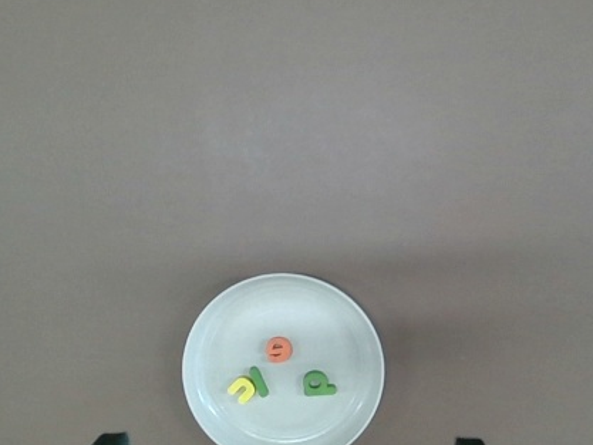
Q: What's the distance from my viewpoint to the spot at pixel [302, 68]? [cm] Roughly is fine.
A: Somewhere near 55 centimetres.
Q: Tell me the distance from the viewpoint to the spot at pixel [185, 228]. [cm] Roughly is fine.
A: About 56 centimetres.
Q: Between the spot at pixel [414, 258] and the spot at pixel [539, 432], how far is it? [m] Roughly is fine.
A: That's roughly 0.23 metres.
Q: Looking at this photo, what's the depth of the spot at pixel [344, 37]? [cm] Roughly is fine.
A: The depth is 54 centimetres.
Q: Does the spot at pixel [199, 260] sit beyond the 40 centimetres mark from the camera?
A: Yes
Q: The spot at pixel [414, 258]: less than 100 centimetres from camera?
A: Yes
